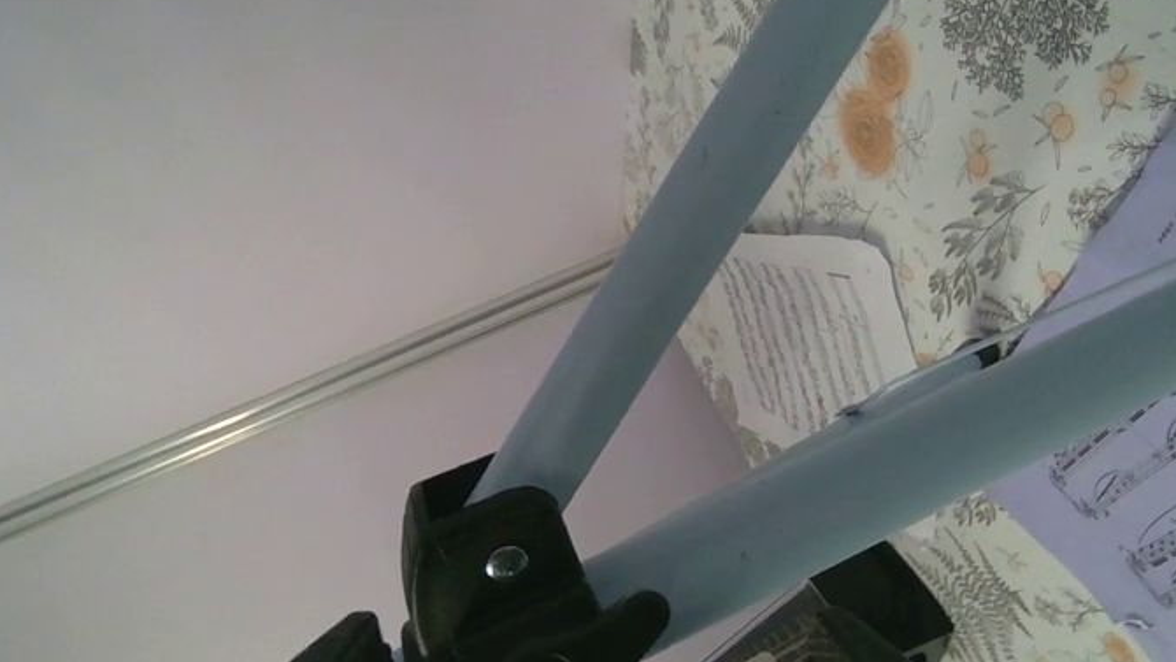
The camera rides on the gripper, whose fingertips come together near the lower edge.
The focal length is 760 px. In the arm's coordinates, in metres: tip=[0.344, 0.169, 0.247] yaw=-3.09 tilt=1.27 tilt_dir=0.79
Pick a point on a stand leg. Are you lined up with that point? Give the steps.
Stand leg: pixel (825, 7)
Where the gripper would land, going straight down: (604, 655)
Error right in the image ~ -0.060 m (as if seen from straight overhead; perspective puts the point's pixel right of the landing spot)
Error up in the image ~ 0.030 m
Image right, in the arm's axes = (cos(yaw), sin(yaw)) = (cos(-3.09), sin(-3.09)) = (-0.999, -0.052)
Image up, in the arm's axes = (-sin(yaw), cos(yaw)) = (0.052, -0.999)
Move = error right * image right + error up * image up = -0.060 * (-0.999, -0.052) + 0.030 * (0.052, -0.999) = (0.061, -0.027) m
New position = tip + move = (0.344, 0.169) + (0.061, -0.027) = (0.405, 0.142) m
Distance to move = sqrt(0.061**2 + (-0.027)**2) = 0.067 m
Lined up (within 0.02 m)? 0.067 >= 0.02, so no
